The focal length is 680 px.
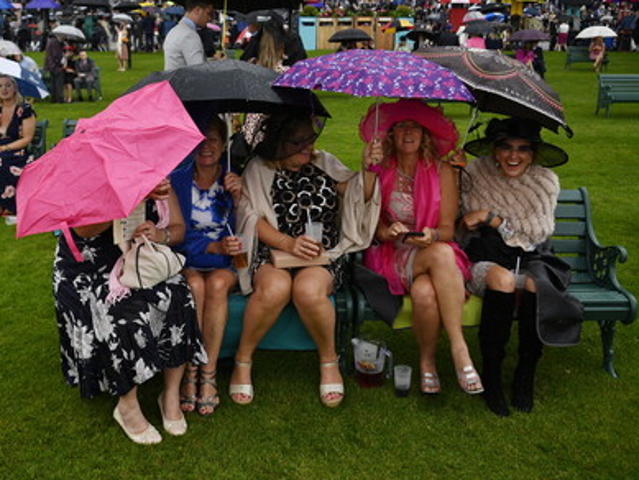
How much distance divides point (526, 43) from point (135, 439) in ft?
60.5

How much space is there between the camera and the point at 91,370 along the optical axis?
3.35 m

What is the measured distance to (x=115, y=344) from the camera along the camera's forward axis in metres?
3.29

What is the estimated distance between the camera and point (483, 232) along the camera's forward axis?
414 cm

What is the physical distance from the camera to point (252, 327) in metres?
3.78

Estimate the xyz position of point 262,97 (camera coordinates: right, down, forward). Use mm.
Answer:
(-300, -738, 3519)

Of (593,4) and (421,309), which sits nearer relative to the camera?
(421,309)

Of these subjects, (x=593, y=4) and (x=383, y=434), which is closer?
(x=383, y=434)

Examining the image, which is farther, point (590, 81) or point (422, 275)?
point (590, 81)

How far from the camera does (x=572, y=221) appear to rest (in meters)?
4.62

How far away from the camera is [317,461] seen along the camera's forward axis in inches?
132

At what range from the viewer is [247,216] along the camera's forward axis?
392cm

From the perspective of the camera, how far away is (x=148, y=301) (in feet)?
11.0

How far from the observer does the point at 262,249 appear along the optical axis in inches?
158

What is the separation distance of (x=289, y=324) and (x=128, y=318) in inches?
39.4

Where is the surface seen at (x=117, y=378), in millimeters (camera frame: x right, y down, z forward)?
(-1003, 690, 3322)

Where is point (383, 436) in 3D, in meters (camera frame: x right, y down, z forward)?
(0.32, 1.01, 3.57)

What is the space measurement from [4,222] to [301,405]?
466 cm

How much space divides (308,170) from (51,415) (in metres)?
1.98

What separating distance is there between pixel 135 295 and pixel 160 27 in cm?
2736

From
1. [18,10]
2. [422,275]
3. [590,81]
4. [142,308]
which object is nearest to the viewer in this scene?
[142,308]

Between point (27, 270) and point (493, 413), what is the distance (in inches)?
156

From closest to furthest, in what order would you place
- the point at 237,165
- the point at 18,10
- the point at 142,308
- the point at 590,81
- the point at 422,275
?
the point at 142,308
the point at 422,275
the point at 237,165
the point at 590,81
the point at 18,10
